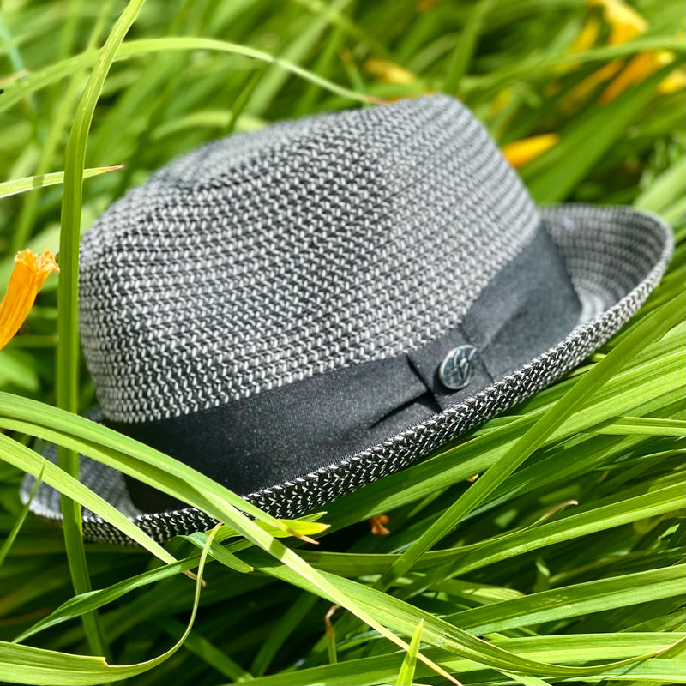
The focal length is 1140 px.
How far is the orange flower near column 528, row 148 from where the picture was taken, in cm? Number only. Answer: 66.4
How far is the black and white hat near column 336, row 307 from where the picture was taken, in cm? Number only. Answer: 44.1
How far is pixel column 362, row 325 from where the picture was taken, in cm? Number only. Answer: 44.1
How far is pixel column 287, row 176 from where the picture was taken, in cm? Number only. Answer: 44.6
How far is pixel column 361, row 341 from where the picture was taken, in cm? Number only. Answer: 44.1
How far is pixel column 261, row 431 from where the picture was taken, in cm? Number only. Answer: 43.4
